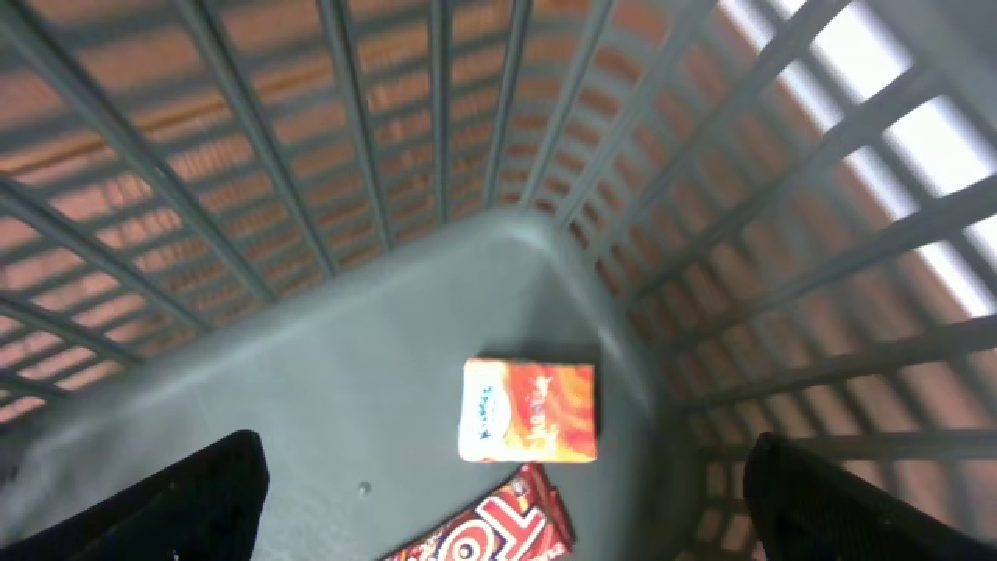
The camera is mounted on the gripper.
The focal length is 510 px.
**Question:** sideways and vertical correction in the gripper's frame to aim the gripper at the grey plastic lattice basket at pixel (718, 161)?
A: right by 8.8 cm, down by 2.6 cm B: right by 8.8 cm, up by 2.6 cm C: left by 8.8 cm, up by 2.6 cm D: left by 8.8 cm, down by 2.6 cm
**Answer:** B

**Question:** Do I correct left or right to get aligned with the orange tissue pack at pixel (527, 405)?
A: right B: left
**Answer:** A

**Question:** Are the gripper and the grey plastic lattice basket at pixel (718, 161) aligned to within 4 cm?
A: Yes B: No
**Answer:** B

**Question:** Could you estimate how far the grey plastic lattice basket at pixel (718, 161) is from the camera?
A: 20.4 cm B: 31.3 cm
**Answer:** A

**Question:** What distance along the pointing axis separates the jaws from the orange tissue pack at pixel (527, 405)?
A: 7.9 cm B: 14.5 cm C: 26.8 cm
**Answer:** B

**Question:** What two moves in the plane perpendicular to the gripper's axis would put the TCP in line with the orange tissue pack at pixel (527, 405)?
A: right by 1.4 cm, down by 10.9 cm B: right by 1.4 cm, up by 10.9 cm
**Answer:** A

